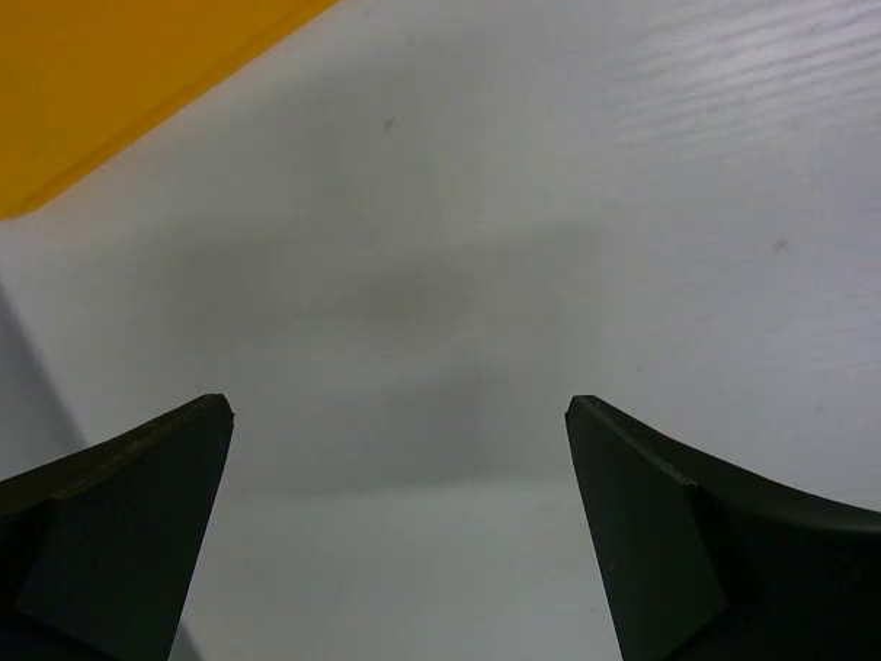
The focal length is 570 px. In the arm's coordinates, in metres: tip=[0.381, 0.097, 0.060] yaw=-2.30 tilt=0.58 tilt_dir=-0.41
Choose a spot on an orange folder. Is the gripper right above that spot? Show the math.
Orange folder: at (96, 76)
Spot straight below the gripper: (435, 337)
Offset right in the picture ≈ -0.118 m
Offset up in the picture ≈ 0.088 m
Picture right, in the arm's axes = (cos(yaw), sin(yaw)) = (cos(-2.30), sin(-2.30)) = (-0.666, -0.746)
Picture up, in the arm's axes = (-sin(yaw), cos(yaw)) = (0.746, -0.666)
Move = offset right * picture right + offset up * picture up = -0.118 * (-0.666, -0.746) + 0.088 * (0.746, -0.666) = (0.144, 0.029) m
New position = tip + move = (0.381, 0.097) + (0.144, 0.029) = (0.525, 0.126) m
Distance to move = sqrt(0.144^2 + 0.029^2) = 0.147 m
Lined up (within 0.02 m)? 0.147 >= 0.02, so no
